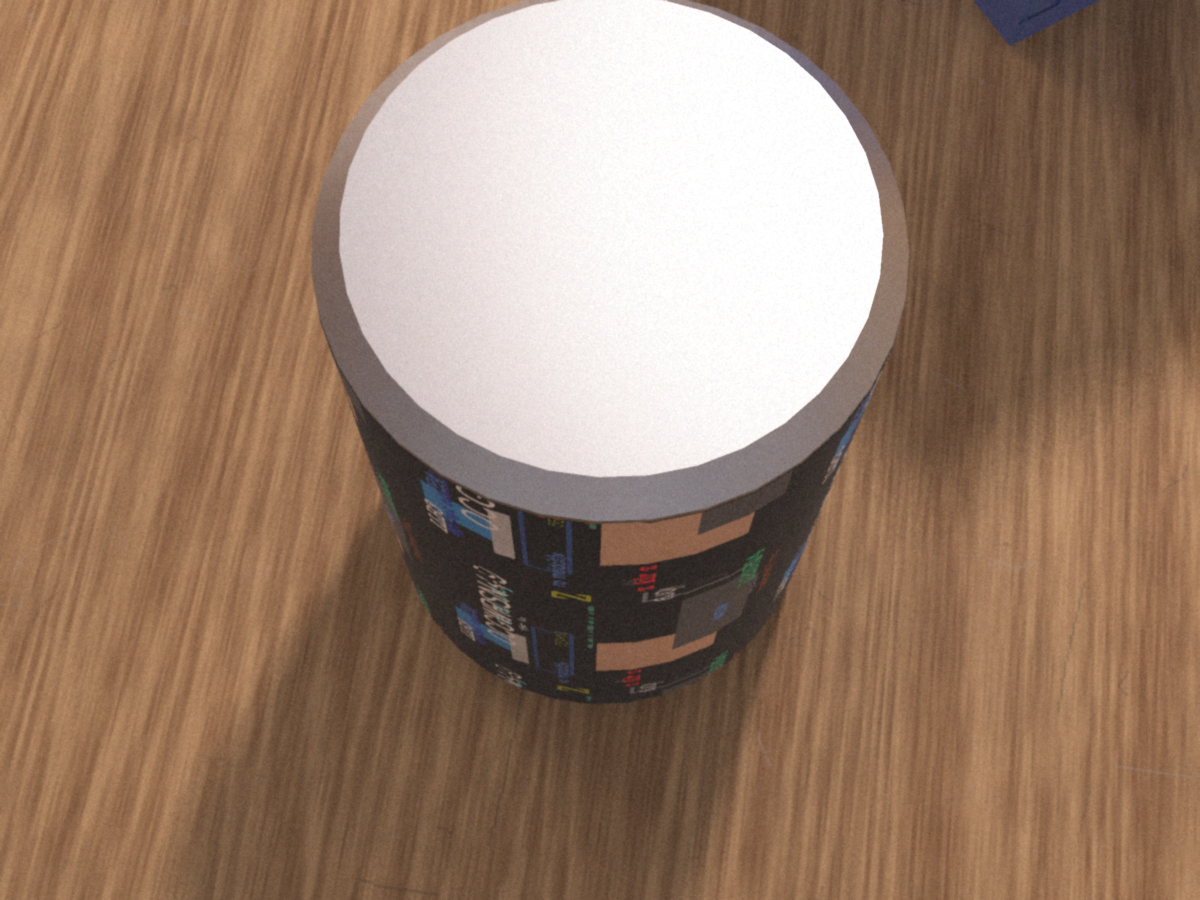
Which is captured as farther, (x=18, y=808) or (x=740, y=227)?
(x=18, y=808)

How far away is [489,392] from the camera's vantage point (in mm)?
186

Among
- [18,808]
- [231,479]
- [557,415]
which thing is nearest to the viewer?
[557,415]

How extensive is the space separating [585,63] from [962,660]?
0.139 meters

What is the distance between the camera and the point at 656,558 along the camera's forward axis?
0.654ft

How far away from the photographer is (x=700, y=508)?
7.28 inches

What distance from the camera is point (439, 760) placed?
0.280 metres

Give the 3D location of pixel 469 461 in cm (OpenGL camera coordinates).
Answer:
(-1.5, -0.1, -18.4)

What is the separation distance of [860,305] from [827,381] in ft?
0.036

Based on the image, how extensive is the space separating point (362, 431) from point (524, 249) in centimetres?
3.5

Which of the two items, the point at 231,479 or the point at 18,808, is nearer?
the point at 18,808

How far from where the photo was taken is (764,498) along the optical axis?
0.630ft

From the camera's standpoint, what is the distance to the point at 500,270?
0.627ft

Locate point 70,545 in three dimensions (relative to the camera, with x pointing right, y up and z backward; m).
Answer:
(-0.097, -0.018, -0.293)

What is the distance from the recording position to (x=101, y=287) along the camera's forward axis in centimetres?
31.2

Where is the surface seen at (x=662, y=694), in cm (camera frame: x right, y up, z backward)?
(1.1, -4.3, -27.9)

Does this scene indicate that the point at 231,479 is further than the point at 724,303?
Yes

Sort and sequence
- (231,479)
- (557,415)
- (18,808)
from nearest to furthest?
(557,415)
(18,808)
(231,479)

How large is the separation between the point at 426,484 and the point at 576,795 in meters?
0.102

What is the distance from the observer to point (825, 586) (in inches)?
11.49

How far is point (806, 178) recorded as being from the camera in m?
0.196

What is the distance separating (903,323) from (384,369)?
15.1cm

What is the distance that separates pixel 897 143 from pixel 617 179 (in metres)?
0.145
